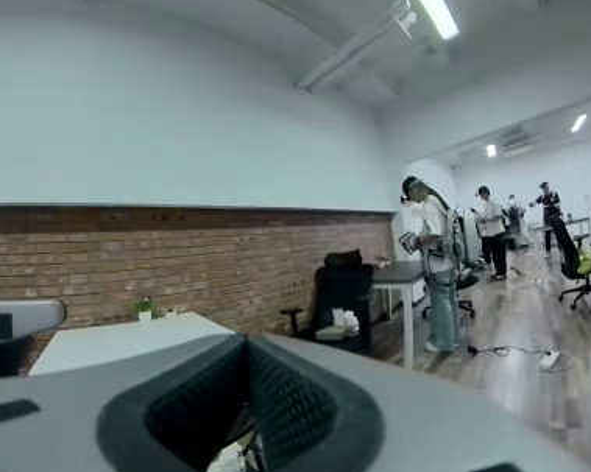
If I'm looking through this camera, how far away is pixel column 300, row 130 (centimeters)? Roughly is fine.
Roughly 221 cm.
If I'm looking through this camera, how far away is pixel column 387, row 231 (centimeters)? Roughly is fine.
Roughly 349 cm.
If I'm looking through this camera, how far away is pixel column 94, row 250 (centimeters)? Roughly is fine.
Roughly 103 cm.
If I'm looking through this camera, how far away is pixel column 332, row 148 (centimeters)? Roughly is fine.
Roughly 255 cm.
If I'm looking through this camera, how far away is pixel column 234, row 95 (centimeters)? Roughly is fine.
Roughly 169 cm.
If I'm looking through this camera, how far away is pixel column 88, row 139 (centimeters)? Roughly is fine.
Roughly 93 cm.
